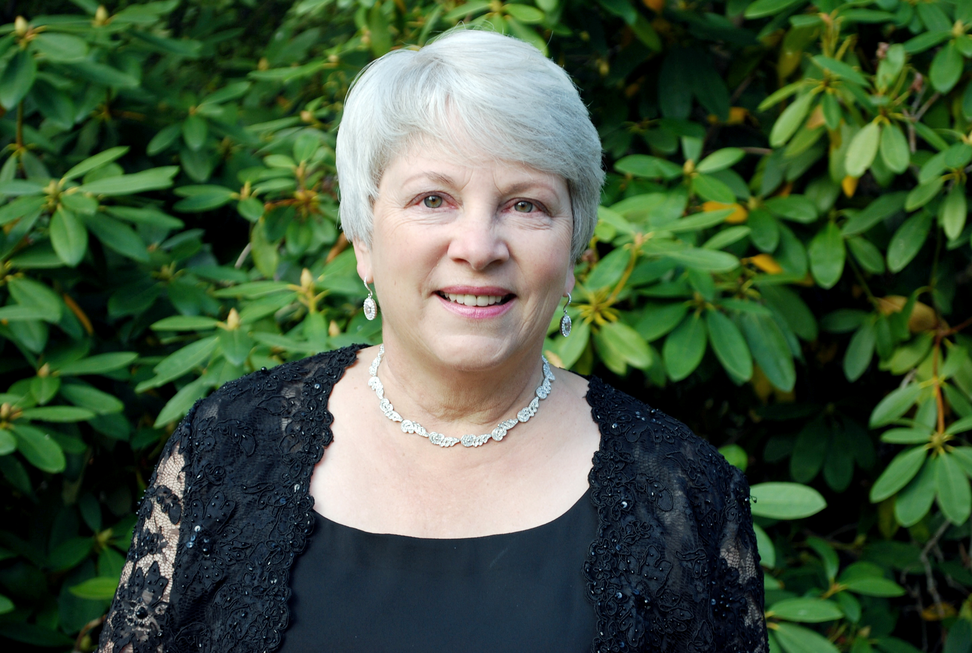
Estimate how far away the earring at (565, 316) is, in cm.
143.5
